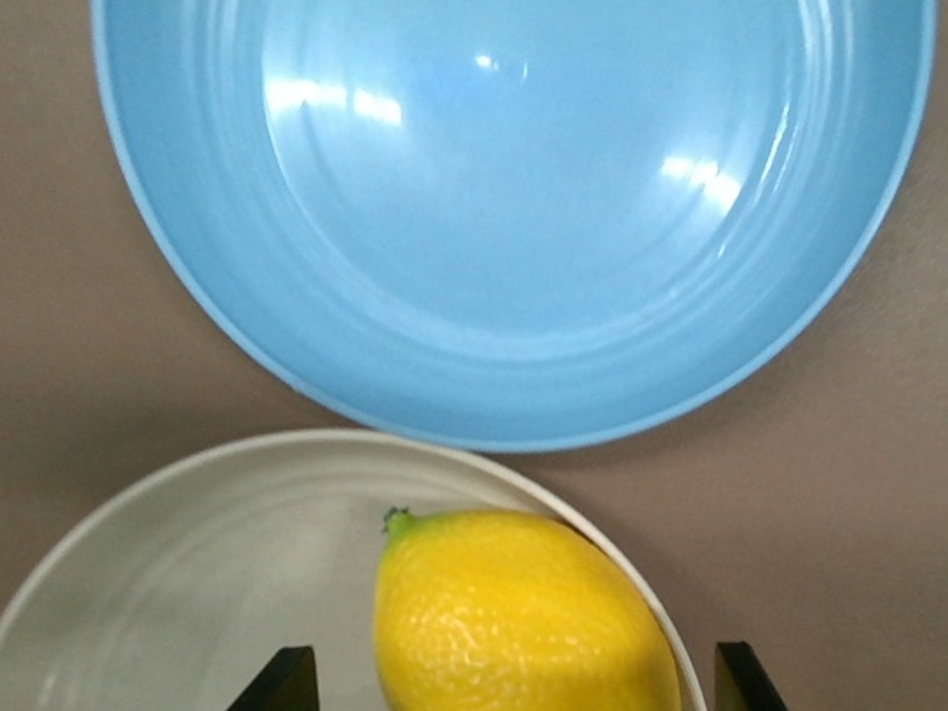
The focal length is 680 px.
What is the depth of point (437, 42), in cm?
18.2
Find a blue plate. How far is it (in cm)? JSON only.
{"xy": [507, 196], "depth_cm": 18.4}
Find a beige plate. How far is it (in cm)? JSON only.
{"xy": [158, 589], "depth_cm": 18.9}
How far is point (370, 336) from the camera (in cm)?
18.3
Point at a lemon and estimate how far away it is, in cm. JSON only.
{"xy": [526, 673], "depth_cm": 14.4}
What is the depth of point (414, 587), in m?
0.15
